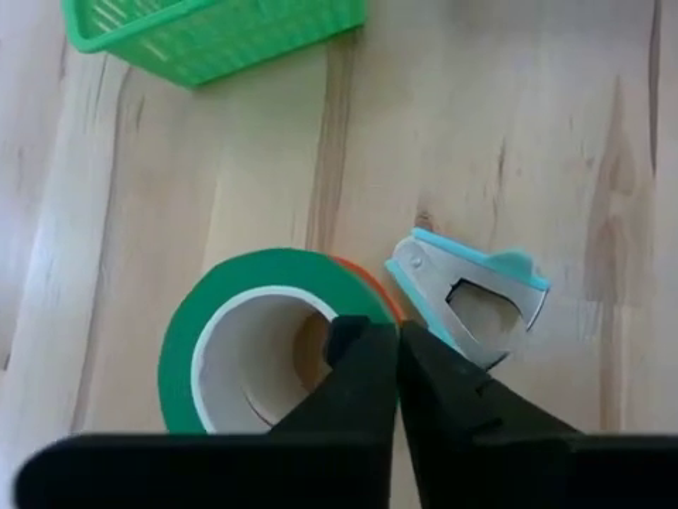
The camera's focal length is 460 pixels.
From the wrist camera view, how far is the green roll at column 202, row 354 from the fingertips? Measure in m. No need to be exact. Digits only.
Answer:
0.05
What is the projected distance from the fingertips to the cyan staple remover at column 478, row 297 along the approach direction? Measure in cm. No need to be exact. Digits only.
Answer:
6
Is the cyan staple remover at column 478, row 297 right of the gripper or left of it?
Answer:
right
